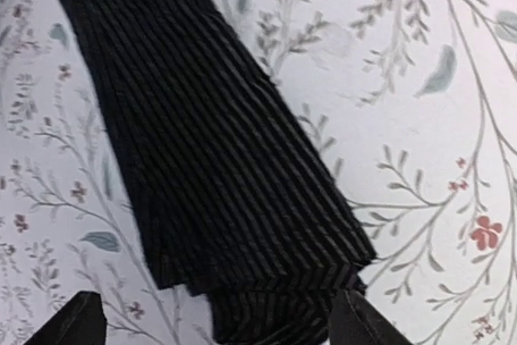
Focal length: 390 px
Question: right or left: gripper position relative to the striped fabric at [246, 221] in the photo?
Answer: left

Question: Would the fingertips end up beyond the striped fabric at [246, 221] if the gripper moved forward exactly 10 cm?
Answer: yes

